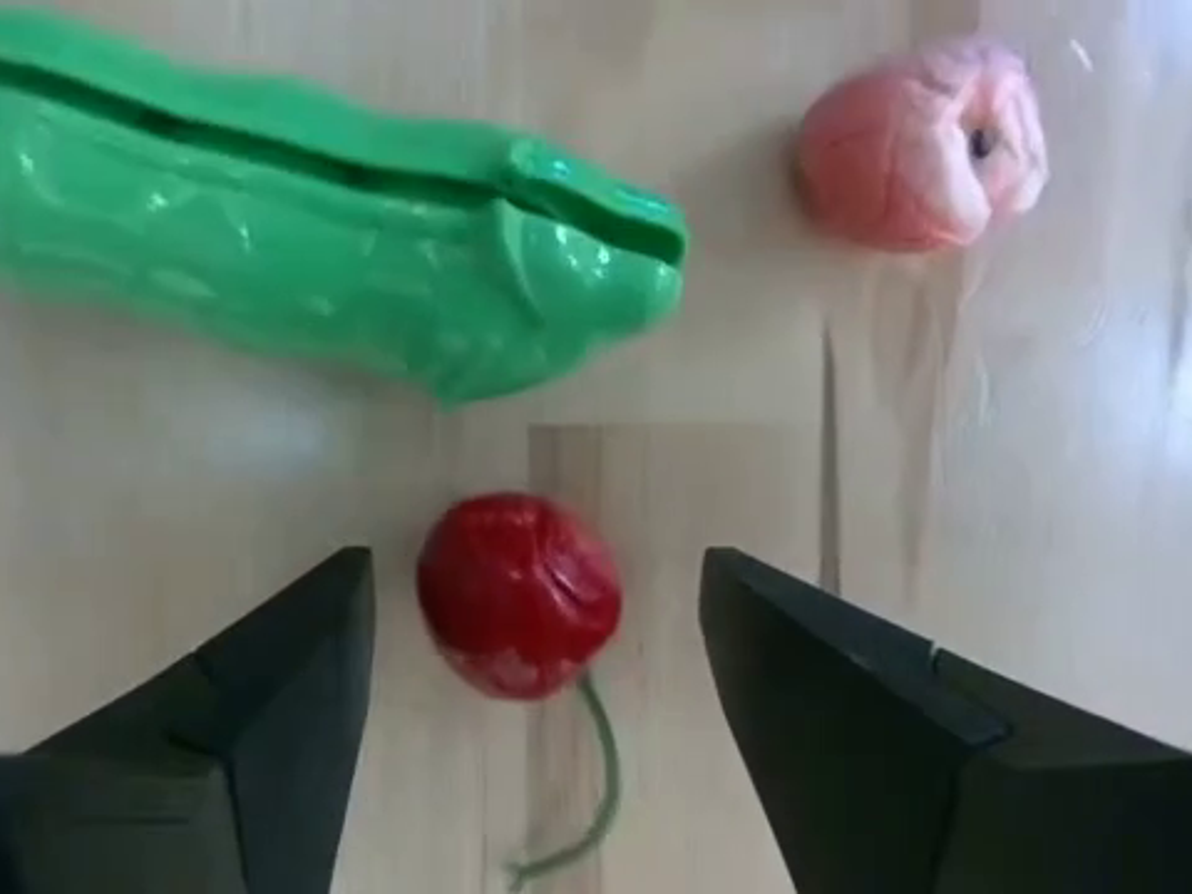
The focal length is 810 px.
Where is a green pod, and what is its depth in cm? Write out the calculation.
Pixel: (227, 212)
Edge pixels: (175, 318), (238, 75)
Apparent size = sqrt((238 - 175)^2 + (318 - 75)^2) = 251 px
True size: about 2.7 cm
Distance = focal length * true size / apparent size = 810 * 2.7 / 251 = 8.7 cm
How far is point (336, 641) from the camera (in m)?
0.081
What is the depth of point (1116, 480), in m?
0.124
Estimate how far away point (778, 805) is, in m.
0.087
